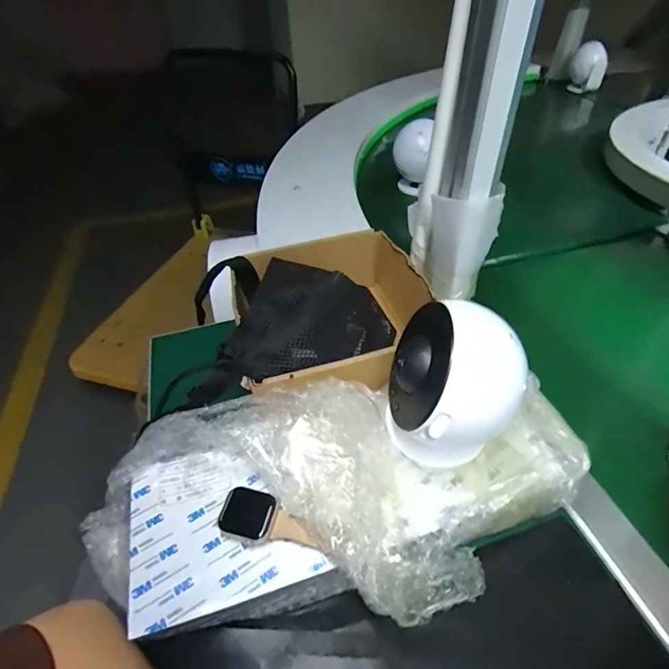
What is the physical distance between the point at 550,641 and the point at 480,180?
1.215 feet

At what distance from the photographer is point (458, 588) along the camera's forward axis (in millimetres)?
263

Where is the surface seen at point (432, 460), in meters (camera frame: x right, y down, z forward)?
(0.080, 0.103, 0.334)

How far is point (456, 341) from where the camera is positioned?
26.0 centimetres

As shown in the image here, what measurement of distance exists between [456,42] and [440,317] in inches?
9.96

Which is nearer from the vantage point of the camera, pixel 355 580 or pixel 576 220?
pixel 355 580

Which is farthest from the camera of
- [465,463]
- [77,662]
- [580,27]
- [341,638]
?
[580,27]

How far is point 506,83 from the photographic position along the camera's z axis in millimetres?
324

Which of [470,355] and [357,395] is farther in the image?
[357,395]

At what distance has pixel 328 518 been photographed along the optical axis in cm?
29.1

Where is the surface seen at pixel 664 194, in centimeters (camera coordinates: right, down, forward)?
(55.9, -23.7, 69.3)

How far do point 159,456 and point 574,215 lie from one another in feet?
3.411

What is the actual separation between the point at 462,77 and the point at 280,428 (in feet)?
1.118

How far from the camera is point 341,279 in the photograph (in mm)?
387

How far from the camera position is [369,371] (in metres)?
0.371

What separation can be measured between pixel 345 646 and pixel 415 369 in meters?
0.194

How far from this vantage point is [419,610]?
25.6 centimetres

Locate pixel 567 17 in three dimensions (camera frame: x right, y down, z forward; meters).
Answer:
(0.744, -1.010, 1.305)

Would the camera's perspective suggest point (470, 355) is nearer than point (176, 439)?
Yes

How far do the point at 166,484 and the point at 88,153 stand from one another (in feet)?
1.521

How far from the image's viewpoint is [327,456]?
0.319m

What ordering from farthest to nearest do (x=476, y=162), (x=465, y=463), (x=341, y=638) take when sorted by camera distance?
(x=476, y=162) → (x=465, y=463) → (x=341, y=638)

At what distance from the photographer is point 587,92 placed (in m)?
1.295
